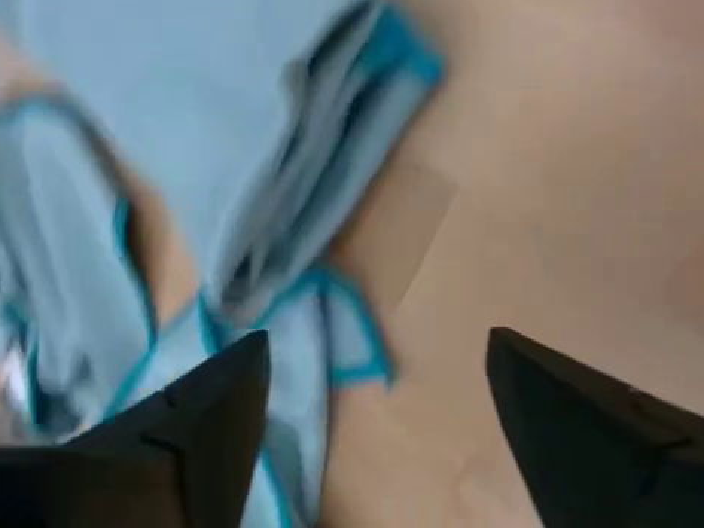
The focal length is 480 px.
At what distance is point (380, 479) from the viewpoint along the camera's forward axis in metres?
0.19

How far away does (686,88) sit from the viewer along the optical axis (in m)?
0.10

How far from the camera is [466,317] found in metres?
0.14

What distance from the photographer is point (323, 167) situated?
0.15 meters

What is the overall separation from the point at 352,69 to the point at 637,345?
10.2cm

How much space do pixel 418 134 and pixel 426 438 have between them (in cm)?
10.1

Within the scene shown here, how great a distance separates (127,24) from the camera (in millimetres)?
182

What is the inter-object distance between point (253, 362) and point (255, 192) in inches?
3.15

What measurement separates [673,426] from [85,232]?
0.25m

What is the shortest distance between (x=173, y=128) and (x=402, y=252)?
107 mm

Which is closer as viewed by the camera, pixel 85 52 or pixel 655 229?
pixel 655 229

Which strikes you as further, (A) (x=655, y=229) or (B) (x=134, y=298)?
(B) (x=134, y=298)

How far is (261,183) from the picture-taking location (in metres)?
0.15

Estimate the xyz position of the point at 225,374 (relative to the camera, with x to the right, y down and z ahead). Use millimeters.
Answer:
(-21, 18, 79)

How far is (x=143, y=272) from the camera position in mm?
236

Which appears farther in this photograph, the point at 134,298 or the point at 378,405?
the point at 134,298

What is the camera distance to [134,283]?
9.28 inches

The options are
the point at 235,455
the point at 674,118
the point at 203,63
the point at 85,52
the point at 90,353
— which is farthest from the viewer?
the point at 90,353

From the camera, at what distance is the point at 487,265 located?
132 mm

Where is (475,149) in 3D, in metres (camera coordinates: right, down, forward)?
(0.031, -0.029, 0.124)

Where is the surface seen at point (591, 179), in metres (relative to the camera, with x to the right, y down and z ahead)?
(0.054, -0.019, 0.111)

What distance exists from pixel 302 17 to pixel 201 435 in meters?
0.12

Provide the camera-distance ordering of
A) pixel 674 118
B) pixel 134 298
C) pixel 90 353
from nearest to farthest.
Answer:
pixel 674 118 < pixel 134 298 < pixel 90 353
